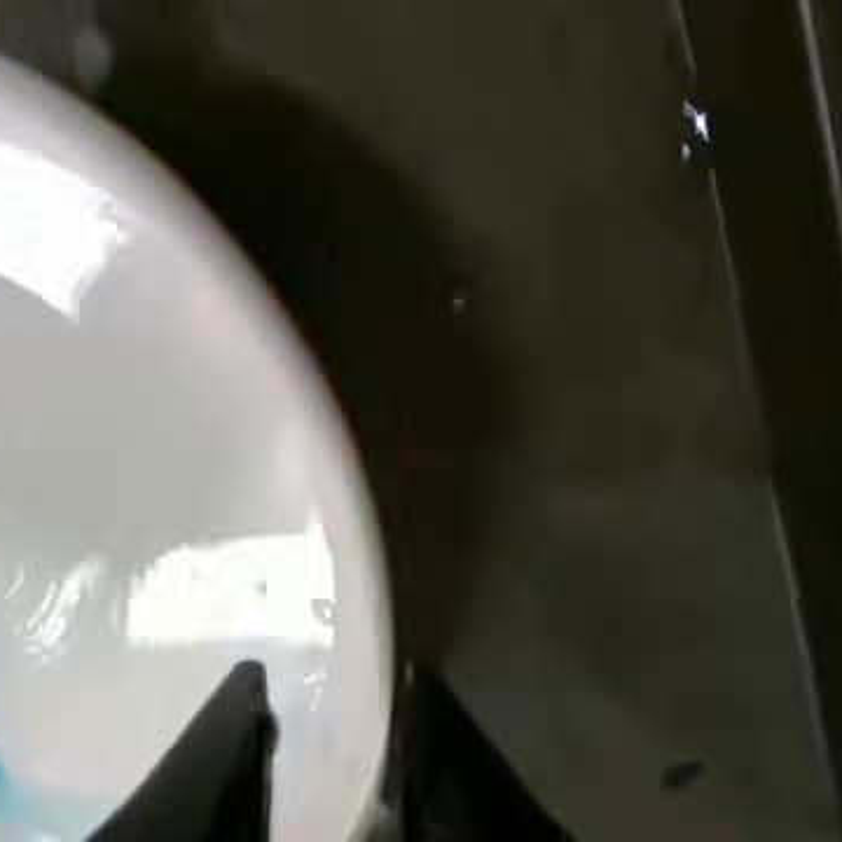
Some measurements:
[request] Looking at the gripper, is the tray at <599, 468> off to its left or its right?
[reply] right
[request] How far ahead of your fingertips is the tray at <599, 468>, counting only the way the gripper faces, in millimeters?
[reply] around 33 millimeters
